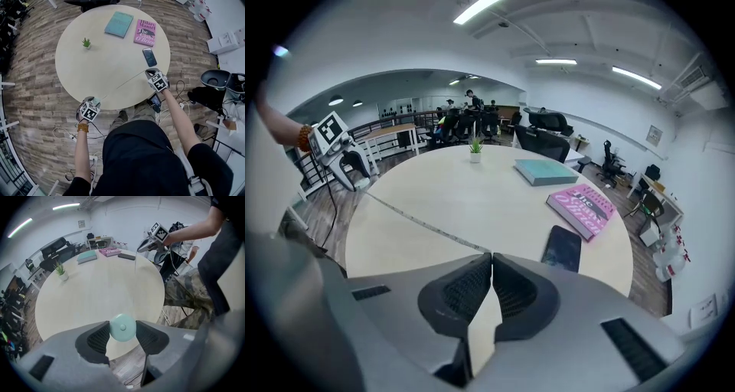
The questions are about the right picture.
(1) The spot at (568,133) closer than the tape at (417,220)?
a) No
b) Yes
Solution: a
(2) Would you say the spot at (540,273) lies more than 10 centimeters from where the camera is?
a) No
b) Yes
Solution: a
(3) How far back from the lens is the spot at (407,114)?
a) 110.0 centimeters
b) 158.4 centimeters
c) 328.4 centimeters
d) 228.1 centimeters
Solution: d
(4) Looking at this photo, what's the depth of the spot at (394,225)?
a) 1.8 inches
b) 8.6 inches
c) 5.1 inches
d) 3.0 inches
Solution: b
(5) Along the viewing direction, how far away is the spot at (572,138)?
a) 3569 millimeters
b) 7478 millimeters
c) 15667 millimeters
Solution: a
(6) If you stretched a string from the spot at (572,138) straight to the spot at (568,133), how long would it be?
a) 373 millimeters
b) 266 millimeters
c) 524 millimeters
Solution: b
